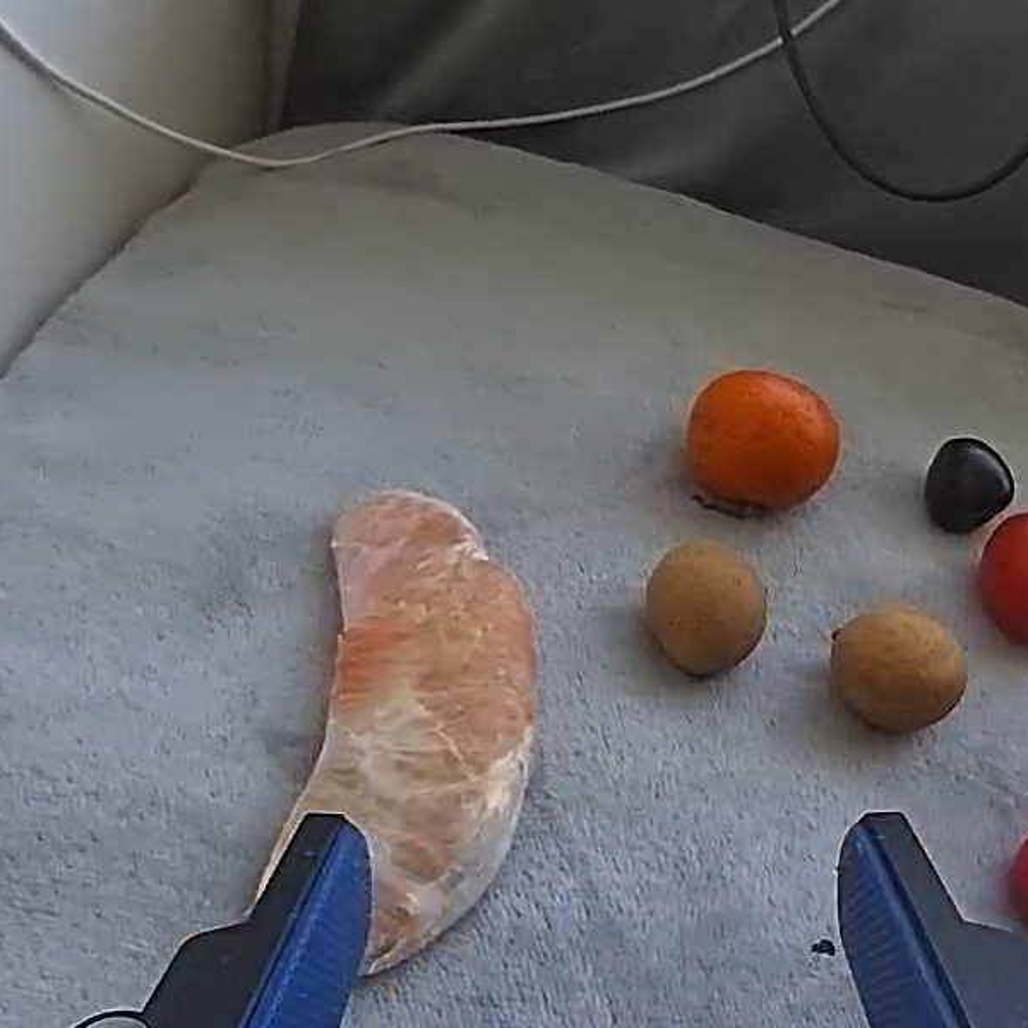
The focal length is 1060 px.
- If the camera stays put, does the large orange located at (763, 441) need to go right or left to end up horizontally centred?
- Left
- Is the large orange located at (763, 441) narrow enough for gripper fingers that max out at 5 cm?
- Yes
